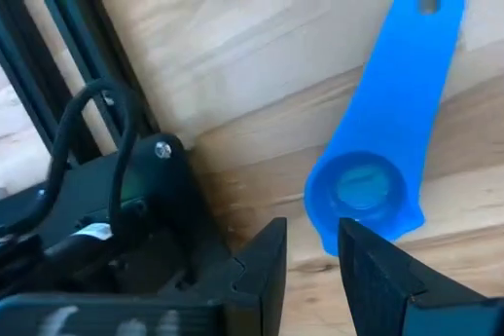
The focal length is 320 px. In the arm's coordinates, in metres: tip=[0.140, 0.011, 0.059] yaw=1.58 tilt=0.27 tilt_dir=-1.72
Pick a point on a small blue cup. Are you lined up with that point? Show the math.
Small blue cup: at (368, 190)
Spot straight below the gripper: (336, 185)
Gap right in the image ≈ 0.015 m
Gap up in the image ≈ -0.001 m
Image right, in the arm's axes = (cos(yaw), sin(yaw)) = (cos(1.58), sin(1.58)) = (-0.009, 1.000)
Image up, in the arm's axes = (-sin(yaw), cos(yaw)) = (-1.000, -0.009)
Move = gap right × image right + gap up × image up = 0.015 × (-0.009, 1.000) + (-0.001) × (-1.000, -0.009) = (0.001, 0.015) m
Target = tip + move = (0.140, 0.011) + (0.001, 0.015) = (0.141, 0.026) m
Distance to move = √(0.001² + 0.015²) = 0.015 m
Lined up (within 0.02 m)? 0.015 < 0.02, so yes
